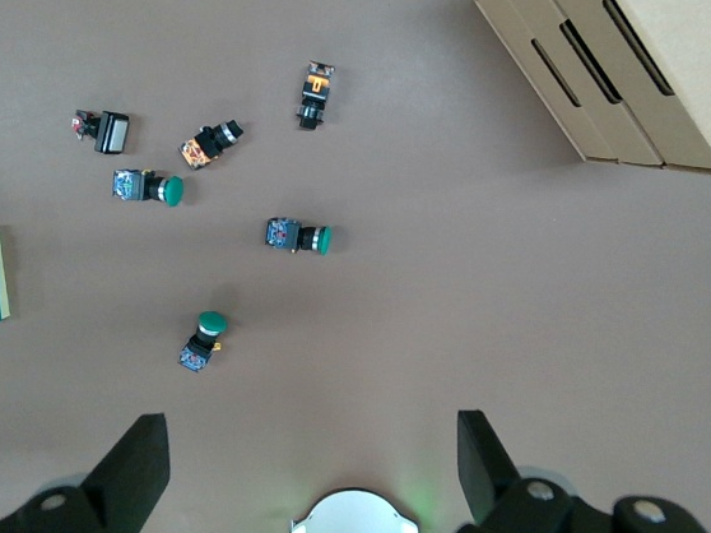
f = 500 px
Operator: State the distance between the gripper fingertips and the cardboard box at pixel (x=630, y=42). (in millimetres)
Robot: 371
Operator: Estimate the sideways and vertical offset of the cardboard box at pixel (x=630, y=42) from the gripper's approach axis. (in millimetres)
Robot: right by 228 / up by 184
